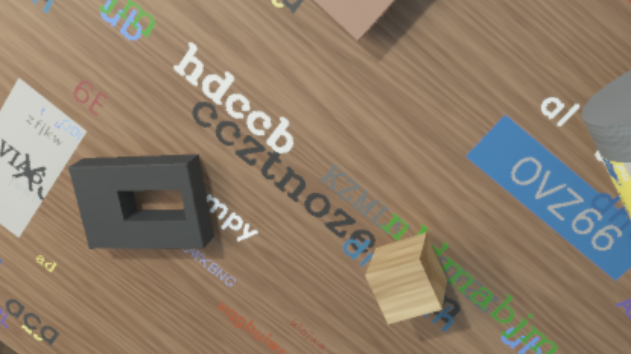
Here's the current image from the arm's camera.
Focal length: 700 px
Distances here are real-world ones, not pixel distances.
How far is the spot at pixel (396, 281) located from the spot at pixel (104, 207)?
14.5 cm
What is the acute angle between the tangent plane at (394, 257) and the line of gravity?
0°
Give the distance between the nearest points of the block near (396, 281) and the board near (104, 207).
8.1 cm
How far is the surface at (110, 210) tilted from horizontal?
0°
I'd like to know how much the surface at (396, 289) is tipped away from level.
0°
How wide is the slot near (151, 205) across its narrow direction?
1.6 cm
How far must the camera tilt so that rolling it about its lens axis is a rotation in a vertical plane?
63°
